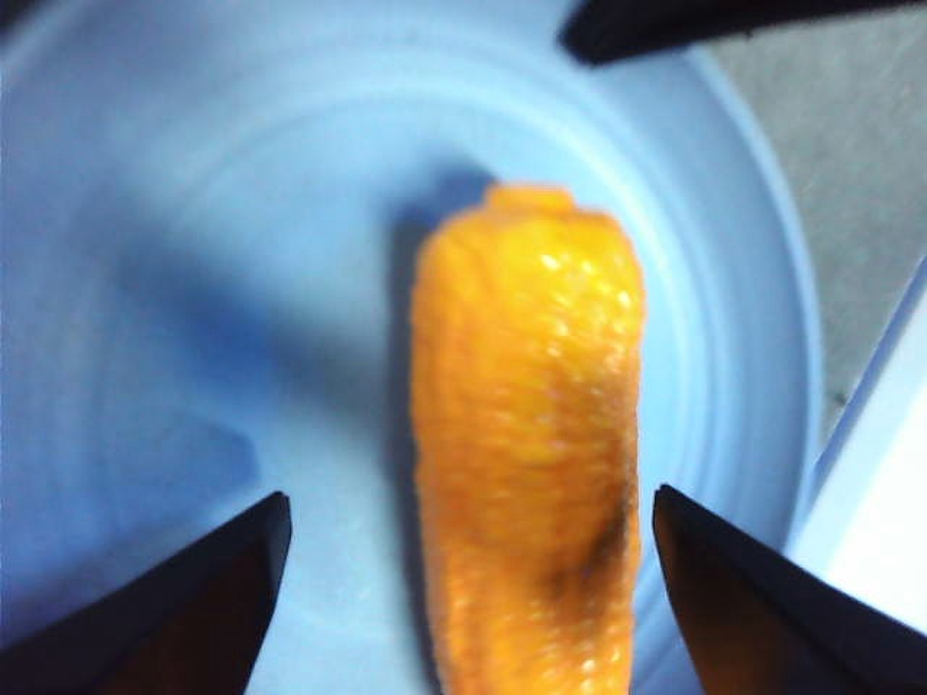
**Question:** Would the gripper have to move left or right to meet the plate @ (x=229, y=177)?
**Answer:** Left

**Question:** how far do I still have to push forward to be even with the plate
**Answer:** 0.051 m

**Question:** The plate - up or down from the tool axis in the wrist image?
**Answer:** Up

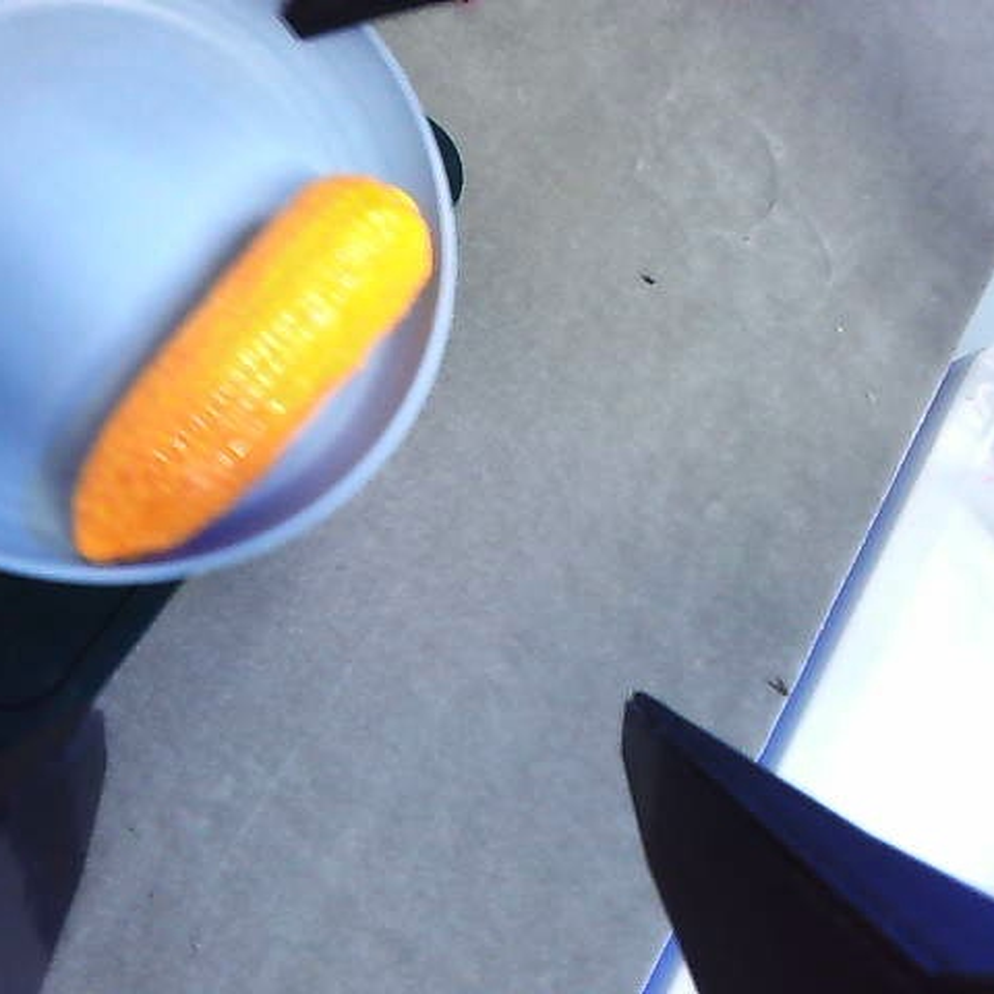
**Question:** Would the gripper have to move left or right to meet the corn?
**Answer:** Left

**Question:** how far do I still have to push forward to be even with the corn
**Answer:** 0.155 m

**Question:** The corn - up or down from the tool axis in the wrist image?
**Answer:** Up

